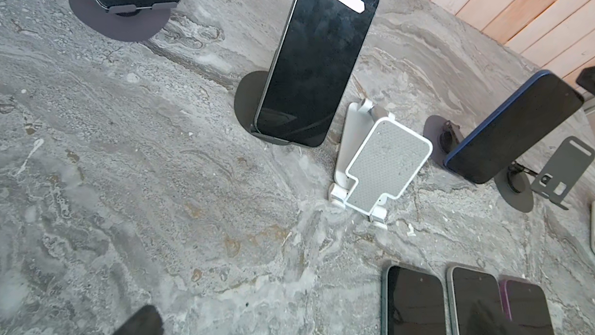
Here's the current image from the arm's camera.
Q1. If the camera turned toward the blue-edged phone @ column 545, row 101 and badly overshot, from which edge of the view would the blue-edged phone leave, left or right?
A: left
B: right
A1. A

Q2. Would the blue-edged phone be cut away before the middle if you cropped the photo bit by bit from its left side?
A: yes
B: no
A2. B

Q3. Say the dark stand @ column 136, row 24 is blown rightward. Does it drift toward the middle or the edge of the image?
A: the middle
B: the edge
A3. A

